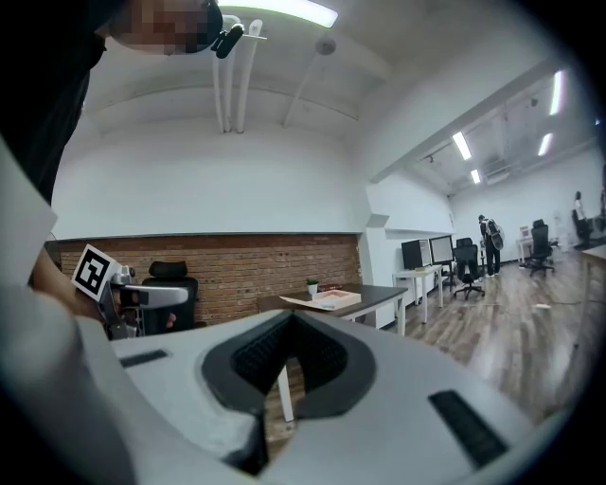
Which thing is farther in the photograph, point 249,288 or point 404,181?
point 404,181

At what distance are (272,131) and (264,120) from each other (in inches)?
9.69

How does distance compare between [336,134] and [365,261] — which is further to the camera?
[336,134]

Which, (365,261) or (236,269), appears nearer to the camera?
(236,269)

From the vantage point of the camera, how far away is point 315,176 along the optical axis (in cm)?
176.3

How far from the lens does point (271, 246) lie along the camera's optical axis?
1.542m

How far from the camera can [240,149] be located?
147.2 cm

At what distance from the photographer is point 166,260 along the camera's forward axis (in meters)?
1.134

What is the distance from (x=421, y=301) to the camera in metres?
2.191

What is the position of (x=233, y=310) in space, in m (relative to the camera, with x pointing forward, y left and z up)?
(1.282, 0.630, -0.680)

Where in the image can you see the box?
(329, 300)

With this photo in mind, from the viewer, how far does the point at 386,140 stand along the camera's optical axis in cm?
140.4

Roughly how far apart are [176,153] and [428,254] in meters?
3.944

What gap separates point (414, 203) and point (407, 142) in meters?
2.050

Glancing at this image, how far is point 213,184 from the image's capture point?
1.307 metres

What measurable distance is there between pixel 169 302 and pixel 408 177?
14.115ft

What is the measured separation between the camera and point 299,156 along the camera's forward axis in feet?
5.708

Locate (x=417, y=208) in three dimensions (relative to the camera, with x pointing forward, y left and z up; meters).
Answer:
(2.639, -2.730, 0.753)
